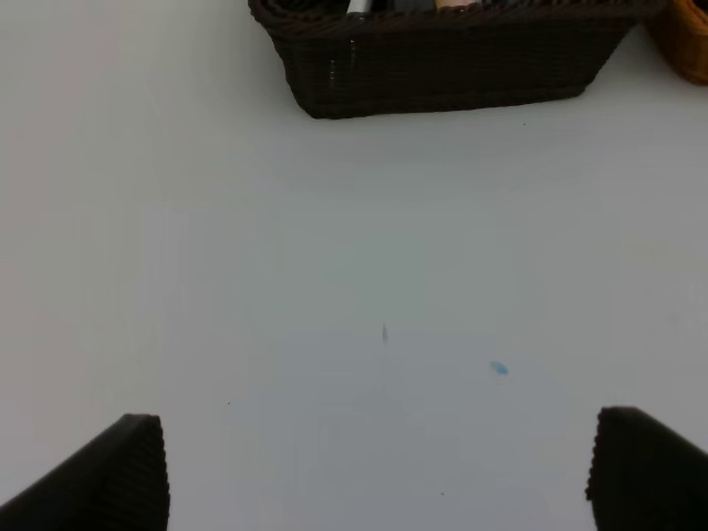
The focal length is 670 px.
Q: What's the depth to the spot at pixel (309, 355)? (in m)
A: About 0.409 m from the camera.
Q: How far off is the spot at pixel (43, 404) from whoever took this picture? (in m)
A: 0.385 m from the camera.
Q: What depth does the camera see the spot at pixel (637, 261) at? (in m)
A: Roughly 0.462 m.
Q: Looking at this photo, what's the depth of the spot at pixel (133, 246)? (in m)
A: Looks like 0.453 m.
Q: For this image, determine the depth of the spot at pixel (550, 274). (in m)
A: Around 0.452 m.
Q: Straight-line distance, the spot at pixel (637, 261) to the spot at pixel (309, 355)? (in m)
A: It comes to 0.234 m.
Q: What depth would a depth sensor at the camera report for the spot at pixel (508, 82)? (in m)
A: Its depth is about 0.518 m.
